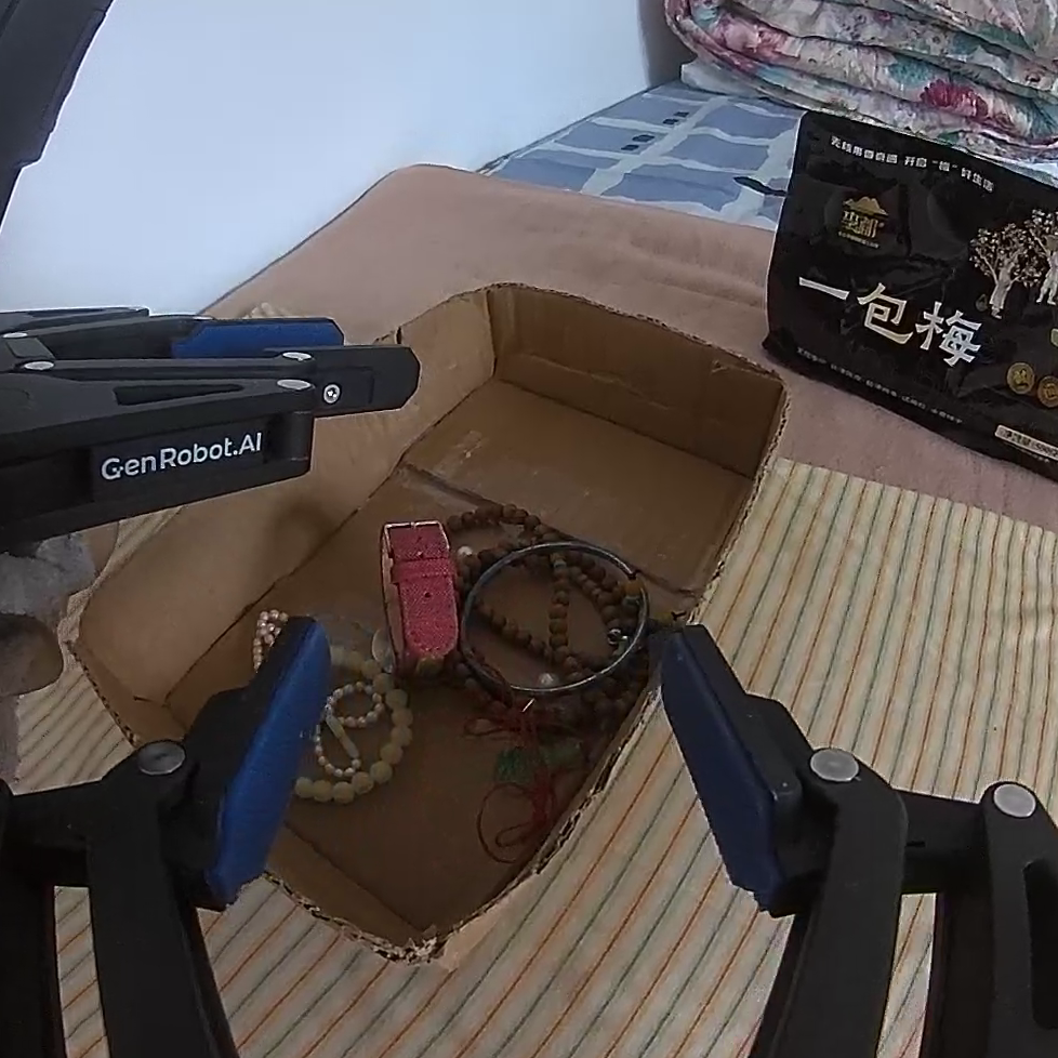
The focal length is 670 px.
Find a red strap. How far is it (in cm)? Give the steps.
Position in the image: (424, 592)
Edge pixels: (411, 521), (430, 665)
Size in pixels = sqrt((430 - 411)^2 + (665 - 521)^2) = 145 px
Real size: about 4.9 cm
Depth = focal length * real size / size in pixels = 670 * 4.9 / 145 = 22.6 cm
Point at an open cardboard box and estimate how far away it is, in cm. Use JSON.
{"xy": [592, 342], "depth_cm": 31.8}
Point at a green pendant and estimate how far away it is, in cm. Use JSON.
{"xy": [538, 759], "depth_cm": 21.2}
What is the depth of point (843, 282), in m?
0.32
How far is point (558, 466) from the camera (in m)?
0.31
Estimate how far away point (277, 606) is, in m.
0.27
